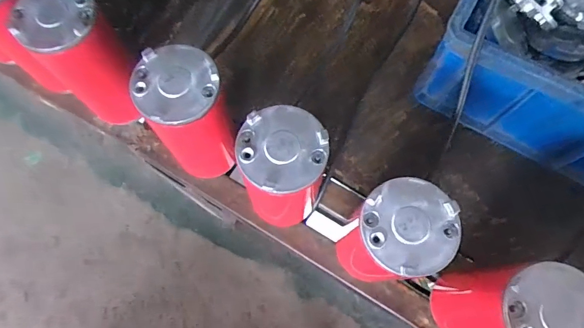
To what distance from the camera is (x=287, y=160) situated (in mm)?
314

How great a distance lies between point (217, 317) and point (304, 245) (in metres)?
0.91

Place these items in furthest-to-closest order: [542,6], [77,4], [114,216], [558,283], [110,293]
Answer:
[114,216]
[110,293]
[542,6]
[77,4]
[558,283]

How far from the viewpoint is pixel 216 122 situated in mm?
424

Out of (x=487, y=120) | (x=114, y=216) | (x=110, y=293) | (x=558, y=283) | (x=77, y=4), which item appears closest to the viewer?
(x=558, y=283)

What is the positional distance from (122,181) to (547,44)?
1.35 m

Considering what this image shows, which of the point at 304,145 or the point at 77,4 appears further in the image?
the point at 77,4

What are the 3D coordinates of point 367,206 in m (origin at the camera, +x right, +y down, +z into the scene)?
(0.059, 0.033, 0.303)

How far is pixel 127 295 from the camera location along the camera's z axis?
122.8 centimetres

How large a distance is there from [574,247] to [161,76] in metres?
0.48

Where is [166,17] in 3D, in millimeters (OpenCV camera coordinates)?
(-179, -210, 556)

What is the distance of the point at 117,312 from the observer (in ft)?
3.99

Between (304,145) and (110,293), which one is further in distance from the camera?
(110,293)

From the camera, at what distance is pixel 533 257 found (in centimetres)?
45.3

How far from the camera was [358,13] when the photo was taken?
0.56 metres

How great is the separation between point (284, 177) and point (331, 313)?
40.79 inches

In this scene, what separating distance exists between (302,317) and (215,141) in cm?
95.6

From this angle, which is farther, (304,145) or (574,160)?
(574,160)

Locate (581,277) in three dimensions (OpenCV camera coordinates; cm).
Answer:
(21.3, 8.4, 28.5)

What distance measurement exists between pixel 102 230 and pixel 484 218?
1226 millimetres

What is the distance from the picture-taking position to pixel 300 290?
49.51 inches

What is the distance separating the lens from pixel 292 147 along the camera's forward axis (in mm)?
318

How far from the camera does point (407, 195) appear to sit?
30.3 cm
